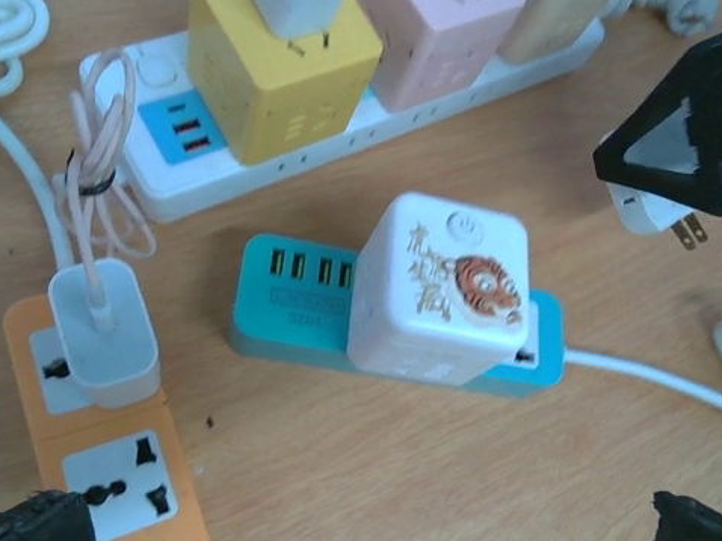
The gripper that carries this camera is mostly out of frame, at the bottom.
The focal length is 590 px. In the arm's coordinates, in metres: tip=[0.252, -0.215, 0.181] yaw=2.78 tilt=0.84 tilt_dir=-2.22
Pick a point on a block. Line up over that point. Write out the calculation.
Block: at (438, 301)
Spot straight below the gripper: (244, 528)
Offset right in the image ≈ 0.052 m
Offset up in the image ≈ 0.075 m
Image right, in the arm's axes = (cos(yaw), sin(yaw)) = (cos(2.78), sin(2.78)) = (-0.935, 0.354)
Image up, in the arm's axes = (-sin(yaw), cos(yaw)) = (-0.354, -0.935)
Move = offset right * image right + offset up * image up = 0.052 * (-0.935, 0.354) + 0.075 * (-0.354, -0.935) = (-0.075, -0.052) m
Goal = tip + move = (0.252, -0.215) + (-0.075, -0.052) = (0.177, -0.267) m
Distance to move = sqrt((-0.075)^2 + (-0.052)^2) = 0.091 m
Lined up to begin with (within 0.02 m)? 0.091 >= 0.02, so no
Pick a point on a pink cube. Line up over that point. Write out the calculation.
Pink cube: at (443, 17)
Spot straight below the gripper: (244, 528)
Offset right in the image ≈ 0.059 m
Offset up in the image ≈ 0.207 m
Image right, in the arm's axes = (cos(yaw), sin(yaw)) = (cos(2.78), sin(2.78)) = (-0.935, 0.354)
Image up, in the arm's axes = (-sin(yaw), cos(yaw)) = (-0.354, -0.935)
Move = offset right * image right + offset up * image up = 0.059 * (-0.935, 0.354) + 0.207 * (-0.354, -0.935) = (-0.128, -0.173) m
Goal = tip + move = (0.252, -0.215) + (-0.128, -0.173) = (0.124, -0.388) m
Distance to move = sqrt((-0.128)^2 + (-0.173)^2) = 0.215 m
Lined up to begin with (within 0.02 m)? 0.215 >= 0.02, so no
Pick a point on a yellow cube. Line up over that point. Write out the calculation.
Yellow cube: at (278, 95)
Spot straight below the gripper: (244, 528)
Offset right in the image ≈ -0.008 m (measured in the arm's xy plane; from this camera angle, the point appears right of the landing spot)
Offset up in the image ≈ 0.156 m
Image right, in the arm's axes = (cos(yaw), sin(yaw)) = (cos(2.78), sin(2.78)) = (-0.935, 0.354)
Image up, in the arm's axes = (-sin(yaw), cos(yaw)) = (-0.354, -0.935)
Move = offset right * image right + offset up * image up = -0.008 * (-0.935, 0.354) + 0.156 * (-0.354, -0.935) = (-0.048, -0.149) m
Goal = tip + move = (0.252, -0.215) + (-0.048, -0.149) = (0.204, -0.364) m
Distance to move = sqrt((-0.048)^2 + (-0.149)^2) = 0.157 m
Lined up to begin with (within 0.02 m)? 0.157 >= 0.02, so no
